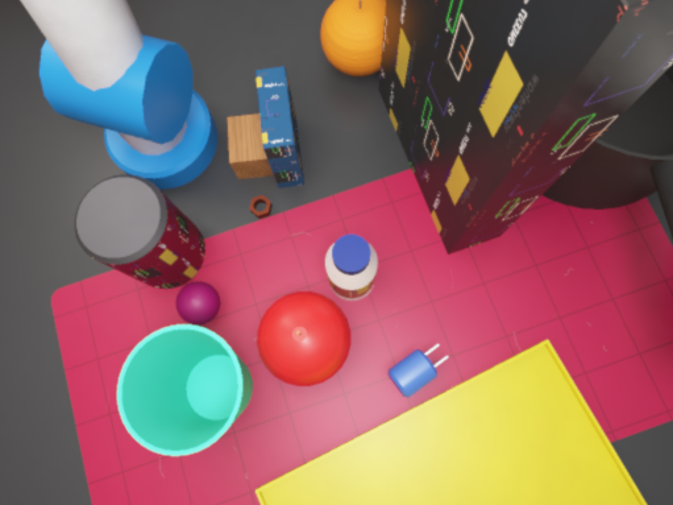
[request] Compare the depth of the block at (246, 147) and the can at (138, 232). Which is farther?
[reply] the block
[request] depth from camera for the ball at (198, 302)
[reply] 17.1 inches
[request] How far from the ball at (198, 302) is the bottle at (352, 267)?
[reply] 5.9 inches
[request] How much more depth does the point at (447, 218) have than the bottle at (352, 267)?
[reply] 2.4 inches
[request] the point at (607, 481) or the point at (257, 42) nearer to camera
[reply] the point at (607, 481)
